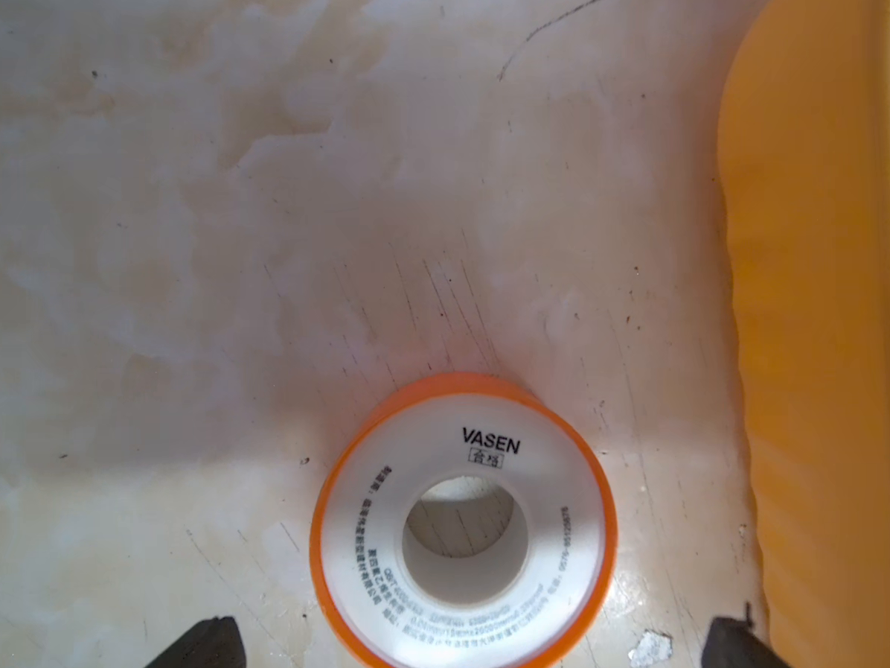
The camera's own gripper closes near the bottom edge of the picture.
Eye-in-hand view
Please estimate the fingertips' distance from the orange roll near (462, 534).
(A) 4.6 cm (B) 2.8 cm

A

